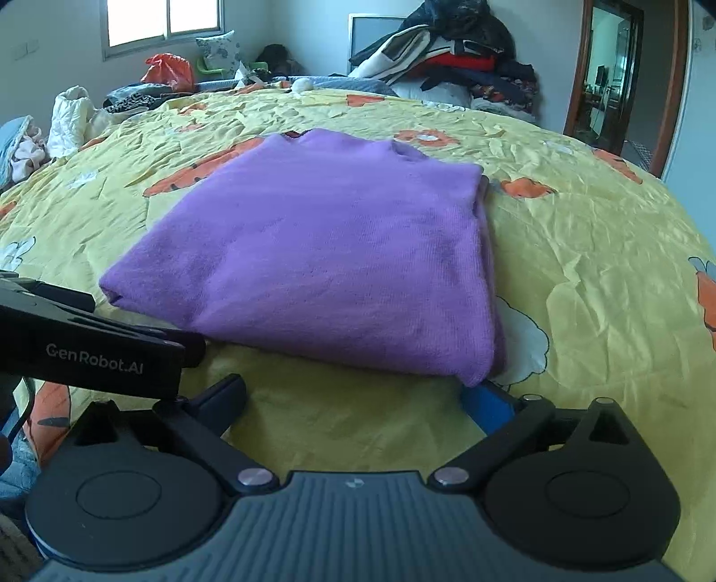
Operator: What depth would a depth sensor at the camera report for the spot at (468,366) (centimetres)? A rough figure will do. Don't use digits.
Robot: Thirteen centimetres.
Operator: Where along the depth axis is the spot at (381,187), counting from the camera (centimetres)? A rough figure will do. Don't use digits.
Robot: Twenty-four centimetres.
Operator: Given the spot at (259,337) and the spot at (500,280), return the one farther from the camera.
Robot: The spot at (500,280).
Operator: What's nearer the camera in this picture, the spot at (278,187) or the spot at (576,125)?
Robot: The spot at (278,187).
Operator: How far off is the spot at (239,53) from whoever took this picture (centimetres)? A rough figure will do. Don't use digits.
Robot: Two hundred three centimetres.
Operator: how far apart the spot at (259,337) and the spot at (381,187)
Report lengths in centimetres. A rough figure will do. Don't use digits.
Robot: Fifteen centimetres.
